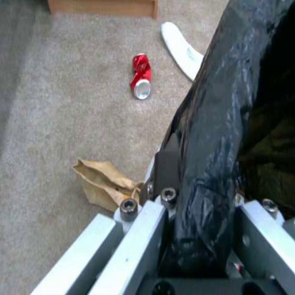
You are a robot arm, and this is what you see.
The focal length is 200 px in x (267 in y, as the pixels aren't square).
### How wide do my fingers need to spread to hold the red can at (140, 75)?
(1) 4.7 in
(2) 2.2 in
(2)

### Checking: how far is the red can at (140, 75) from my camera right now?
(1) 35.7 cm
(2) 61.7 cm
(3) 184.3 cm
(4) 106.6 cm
(2)

